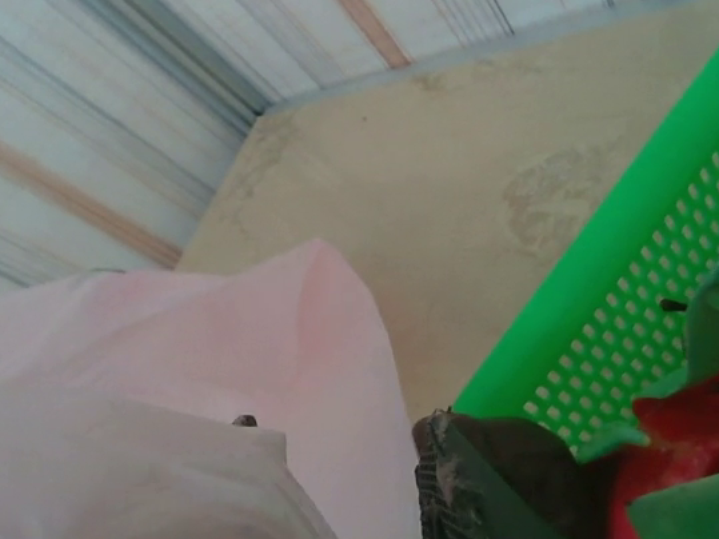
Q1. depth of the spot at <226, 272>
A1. roughly 22.8 in

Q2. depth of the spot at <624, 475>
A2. roughly 5.4 in

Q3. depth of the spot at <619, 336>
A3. roughly 8.1 in

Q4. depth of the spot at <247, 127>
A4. roughly 31.6 in

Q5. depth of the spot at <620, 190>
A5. roughly 7.9 in

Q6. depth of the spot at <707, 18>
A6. roughly 13.4 in

